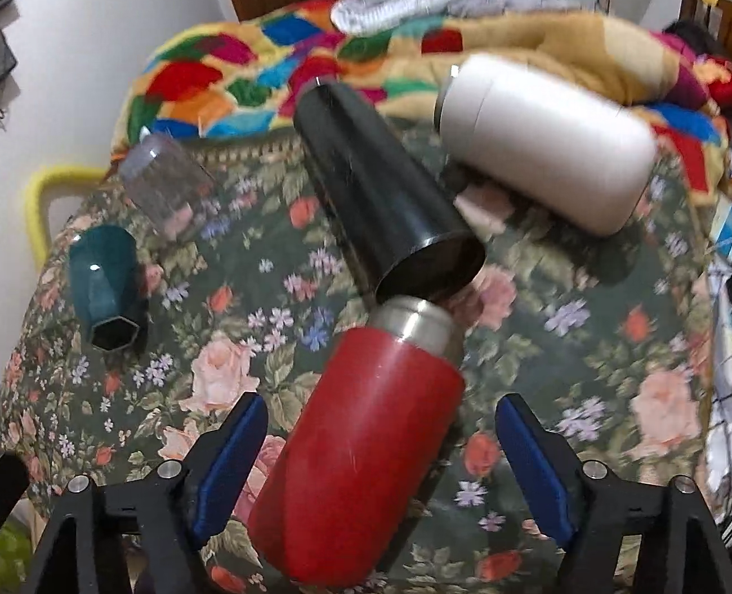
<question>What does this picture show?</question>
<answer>A gripper is positioned over a flowery dark cloth with several bottles and cups lying on it.</answer>
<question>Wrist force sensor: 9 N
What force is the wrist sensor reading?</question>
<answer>The wrist force sensor is reading 9 N.</answer>
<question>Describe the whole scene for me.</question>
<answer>A red bottle with a silver-coloured top lies between the two jaws of a gripper, on a dark cloth printed with flowers. Around it are a long black bottle, a white container, a dark teal cup and a clear cup. Brightly coloured fabric is bunched up behind them.</answer>
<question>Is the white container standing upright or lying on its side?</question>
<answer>Lying on its side</answer>
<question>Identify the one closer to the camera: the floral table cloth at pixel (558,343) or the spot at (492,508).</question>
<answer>The spot at (492,508).</answer>
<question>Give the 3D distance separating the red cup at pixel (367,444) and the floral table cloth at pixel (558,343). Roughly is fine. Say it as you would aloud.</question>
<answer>One hundred twenty-three millimetres.</answer>
